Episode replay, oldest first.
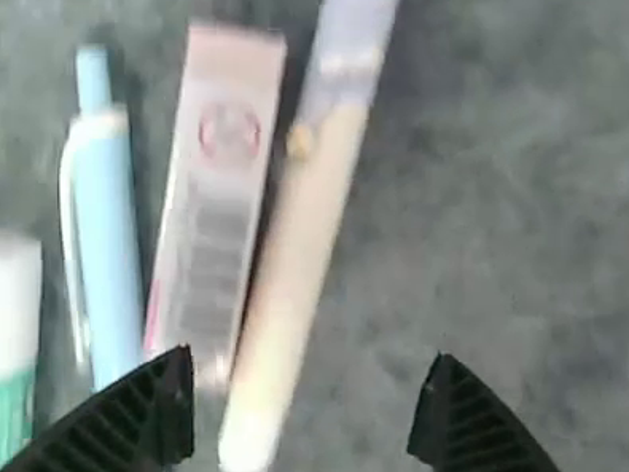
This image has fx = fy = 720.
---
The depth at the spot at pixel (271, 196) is 15 cm.
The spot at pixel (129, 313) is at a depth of 14 cm.
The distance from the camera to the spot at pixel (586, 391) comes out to 15 cm.
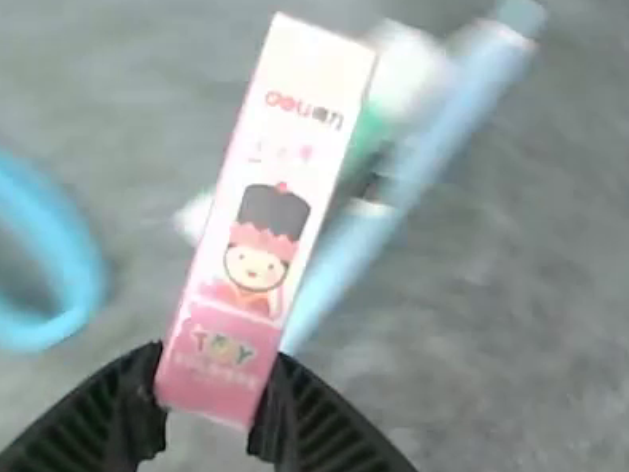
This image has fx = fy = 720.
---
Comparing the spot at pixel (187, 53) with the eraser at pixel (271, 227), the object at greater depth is the spot at pixel (187, 53).
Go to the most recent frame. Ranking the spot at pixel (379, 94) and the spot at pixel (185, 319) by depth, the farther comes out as the spot at pixel (379, 94).
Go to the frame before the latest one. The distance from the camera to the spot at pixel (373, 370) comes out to 15 cm.
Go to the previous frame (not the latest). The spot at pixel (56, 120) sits 14 cm from the camera.
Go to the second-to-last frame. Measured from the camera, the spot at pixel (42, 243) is 14 cm away.
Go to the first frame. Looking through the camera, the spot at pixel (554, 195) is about 14 cm away.
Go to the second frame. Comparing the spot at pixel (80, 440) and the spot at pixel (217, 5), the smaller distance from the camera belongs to the spot at pixel (80, 440).
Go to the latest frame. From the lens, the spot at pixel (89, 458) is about 10 cm away.
